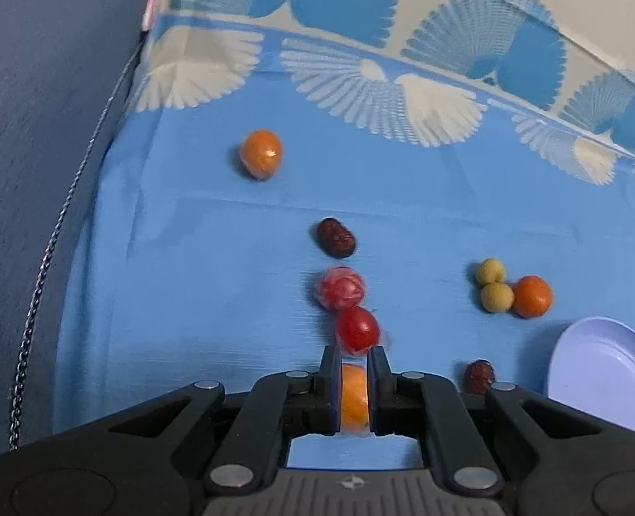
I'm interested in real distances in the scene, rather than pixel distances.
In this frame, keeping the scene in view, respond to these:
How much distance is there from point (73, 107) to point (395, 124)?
339 millimetres

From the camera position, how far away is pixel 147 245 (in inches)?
11.10

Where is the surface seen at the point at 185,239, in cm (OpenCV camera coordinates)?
(-9.7, -1.3, 29.4)

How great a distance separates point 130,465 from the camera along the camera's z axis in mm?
61

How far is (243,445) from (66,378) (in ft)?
0.653

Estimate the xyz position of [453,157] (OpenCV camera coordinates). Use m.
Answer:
(0.152, -0.114, 0.442)

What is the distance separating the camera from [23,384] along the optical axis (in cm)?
16.4

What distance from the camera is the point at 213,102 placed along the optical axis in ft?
1.335

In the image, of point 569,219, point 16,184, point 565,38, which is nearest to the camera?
point 16,184

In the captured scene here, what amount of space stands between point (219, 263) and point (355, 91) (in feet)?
0.948

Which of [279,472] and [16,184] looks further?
[16,184]

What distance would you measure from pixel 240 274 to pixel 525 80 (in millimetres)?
525

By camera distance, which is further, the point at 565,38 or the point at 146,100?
the point at 565,38

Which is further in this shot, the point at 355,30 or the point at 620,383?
the point at 355,30

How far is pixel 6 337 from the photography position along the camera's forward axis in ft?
0.509

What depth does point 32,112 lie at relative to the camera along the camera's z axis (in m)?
0.179

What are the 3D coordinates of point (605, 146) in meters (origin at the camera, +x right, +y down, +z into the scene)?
(0.520, -0.206, 0.602)

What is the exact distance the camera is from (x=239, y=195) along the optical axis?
0.333 metres

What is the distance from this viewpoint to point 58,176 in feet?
0.730

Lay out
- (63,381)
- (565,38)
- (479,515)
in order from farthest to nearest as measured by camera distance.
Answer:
(565,38)
(63,381)
(479,515)

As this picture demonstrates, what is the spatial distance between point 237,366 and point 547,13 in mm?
604

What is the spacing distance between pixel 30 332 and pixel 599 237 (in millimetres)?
574

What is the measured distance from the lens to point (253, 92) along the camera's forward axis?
0.429 meters
